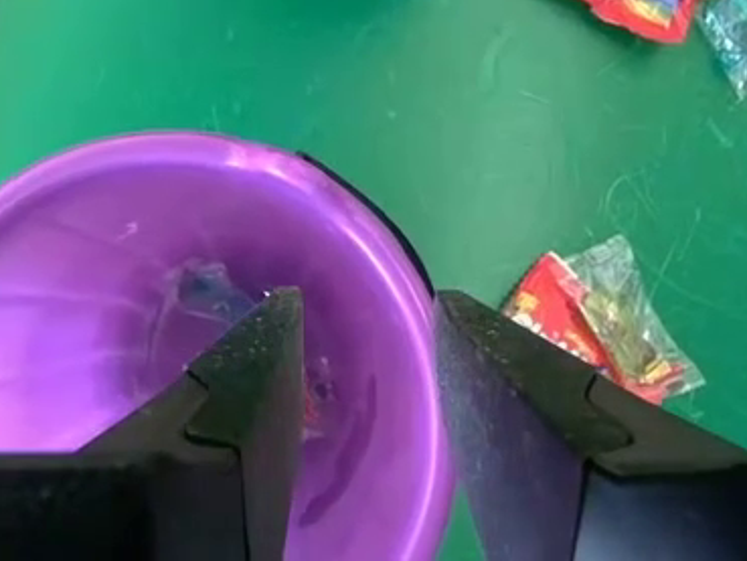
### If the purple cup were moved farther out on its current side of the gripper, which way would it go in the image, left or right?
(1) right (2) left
2

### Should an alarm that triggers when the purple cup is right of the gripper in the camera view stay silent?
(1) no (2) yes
2

